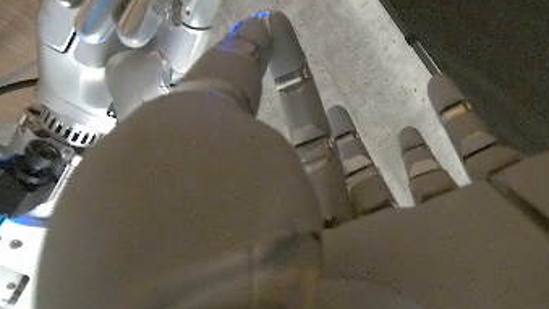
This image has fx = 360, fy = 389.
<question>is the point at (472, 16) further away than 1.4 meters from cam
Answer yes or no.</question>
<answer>No.</answer>
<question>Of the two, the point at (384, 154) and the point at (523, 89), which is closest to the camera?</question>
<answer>point at (523, 89)</answer>
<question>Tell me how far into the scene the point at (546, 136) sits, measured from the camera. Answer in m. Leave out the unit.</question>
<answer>0.648</answer>
